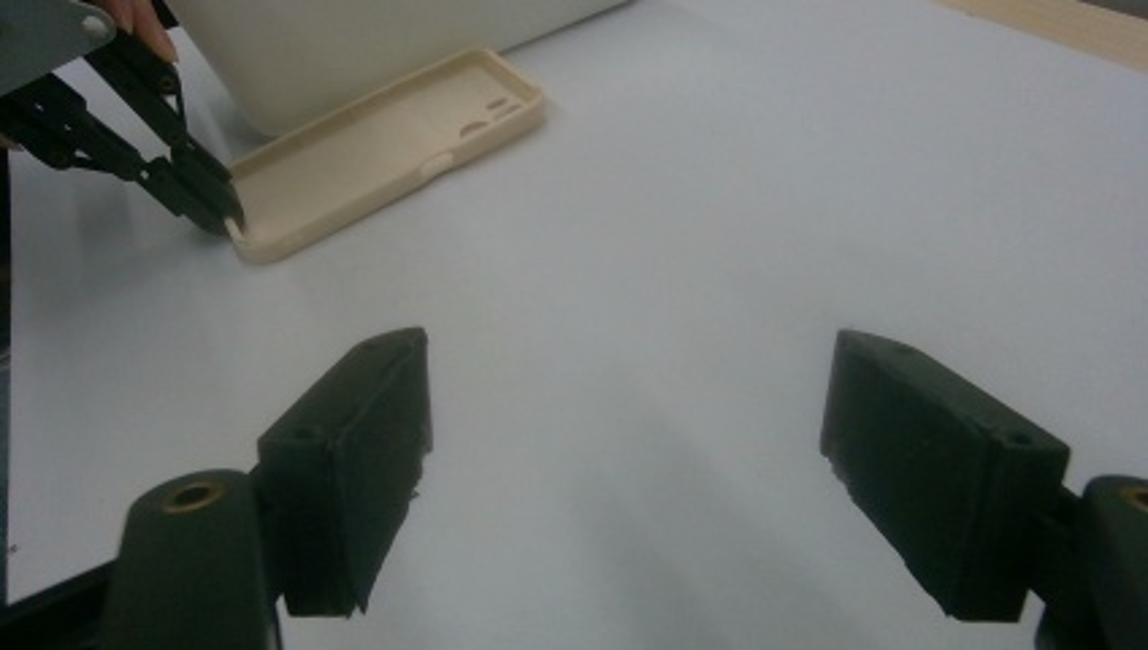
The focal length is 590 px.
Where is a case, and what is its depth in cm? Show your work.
Location: (421, 128)
Edges: (228, 224), (521, 77)
Apparent size = √((521 − 228)² + (224 − 77)²) = 328 px
Physical size ≈ 16.9 cm
Distance from the camera = focal length × physical size ÷ apparent size = 590 × 16.9 ÷ 328 = 30.4 cm
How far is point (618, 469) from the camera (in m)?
0.188
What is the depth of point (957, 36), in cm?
31.6
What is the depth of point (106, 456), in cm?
21.4
